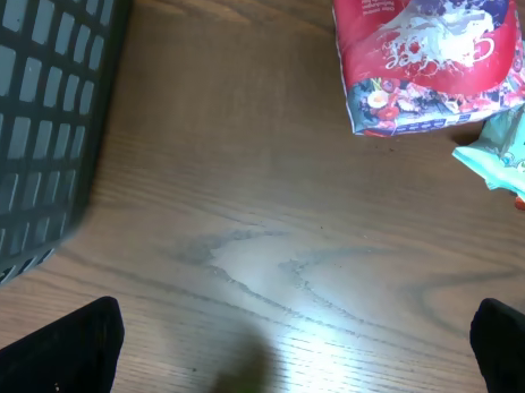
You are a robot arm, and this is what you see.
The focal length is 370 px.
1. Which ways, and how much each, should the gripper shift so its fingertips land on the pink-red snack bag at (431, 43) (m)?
0.098 to the right, 0.051 up, 0.211 forward
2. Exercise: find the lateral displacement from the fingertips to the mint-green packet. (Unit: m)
0.170 to the right
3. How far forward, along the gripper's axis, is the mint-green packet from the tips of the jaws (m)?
0.193
